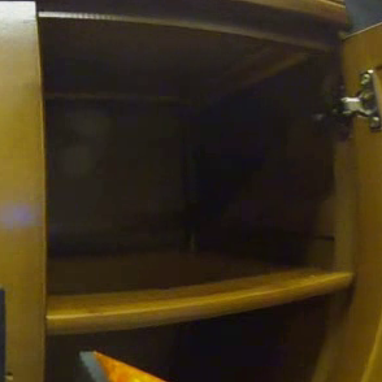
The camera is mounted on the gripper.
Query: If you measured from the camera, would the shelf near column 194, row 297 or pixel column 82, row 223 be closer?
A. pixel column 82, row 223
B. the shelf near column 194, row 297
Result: B
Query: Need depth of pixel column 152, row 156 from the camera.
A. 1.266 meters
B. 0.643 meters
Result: B
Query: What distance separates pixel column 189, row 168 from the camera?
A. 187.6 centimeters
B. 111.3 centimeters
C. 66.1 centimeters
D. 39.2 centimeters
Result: C
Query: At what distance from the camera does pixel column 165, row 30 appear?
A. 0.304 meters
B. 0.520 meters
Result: A
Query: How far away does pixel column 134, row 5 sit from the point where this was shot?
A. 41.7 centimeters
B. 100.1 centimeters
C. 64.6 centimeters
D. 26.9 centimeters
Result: D
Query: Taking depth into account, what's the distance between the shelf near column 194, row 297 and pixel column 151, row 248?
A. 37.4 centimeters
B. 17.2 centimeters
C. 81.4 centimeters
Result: A
